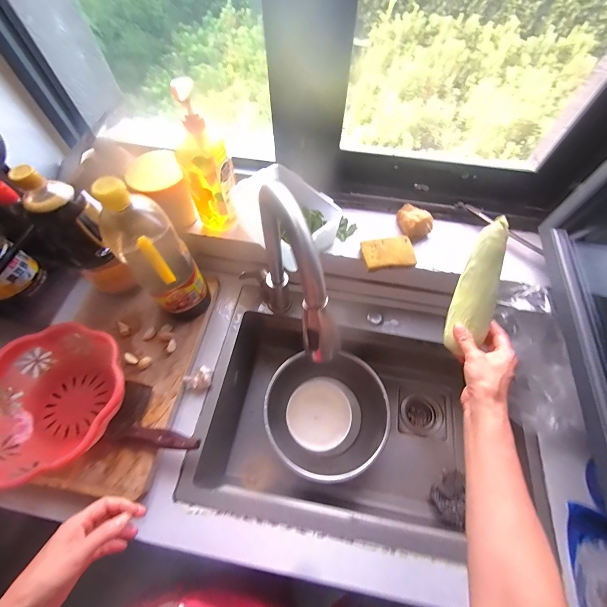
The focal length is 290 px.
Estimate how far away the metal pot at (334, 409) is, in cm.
72.5
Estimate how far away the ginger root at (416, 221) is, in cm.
63.0
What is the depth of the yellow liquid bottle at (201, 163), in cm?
54.6
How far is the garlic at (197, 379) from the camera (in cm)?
59.2
